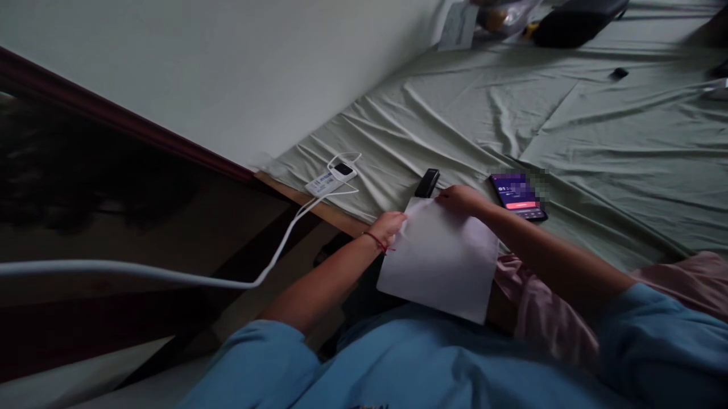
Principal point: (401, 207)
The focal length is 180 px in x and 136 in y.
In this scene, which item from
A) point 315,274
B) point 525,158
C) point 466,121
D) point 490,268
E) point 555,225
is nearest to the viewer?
point 315,274

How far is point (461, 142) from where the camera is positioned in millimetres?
523

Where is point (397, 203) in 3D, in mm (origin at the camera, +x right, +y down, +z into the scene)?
(-10, -13, 456)

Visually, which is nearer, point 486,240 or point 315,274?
point 315,274

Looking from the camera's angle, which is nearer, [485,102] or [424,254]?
[424,254]

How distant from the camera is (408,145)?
546 mm

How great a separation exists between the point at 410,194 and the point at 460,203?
6.26 inches

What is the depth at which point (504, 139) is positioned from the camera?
504mm

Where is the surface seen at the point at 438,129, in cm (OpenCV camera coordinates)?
(11.8, -32.5, 56.4)

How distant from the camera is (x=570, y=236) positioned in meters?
0.366

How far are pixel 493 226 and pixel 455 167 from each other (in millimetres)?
259

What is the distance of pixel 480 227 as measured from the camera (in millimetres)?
363

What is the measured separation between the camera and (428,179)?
431mm

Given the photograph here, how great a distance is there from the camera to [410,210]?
424 millimetres

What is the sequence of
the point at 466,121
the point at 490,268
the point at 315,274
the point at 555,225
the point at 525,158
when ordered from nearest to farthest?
the point at 315,274 < the point at 490,268 < the point at 555,225 < the point at 525,158 < the point at 466,121

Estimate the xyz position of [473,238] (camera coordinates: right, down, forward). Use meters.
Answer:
(0.145, 0.083, 0.359)

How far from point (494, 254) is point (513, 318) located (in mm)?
142

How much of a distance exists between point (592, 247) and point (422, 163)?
0.445 meters

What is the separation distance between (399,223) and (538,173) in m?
0.351

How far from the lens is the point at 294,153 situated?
639mm

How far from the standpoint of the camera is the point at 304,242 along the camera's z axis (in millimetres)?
1018

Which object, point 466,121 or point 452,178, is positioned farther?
point 466,121

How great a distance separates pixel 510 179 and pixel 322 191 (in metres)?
0.481
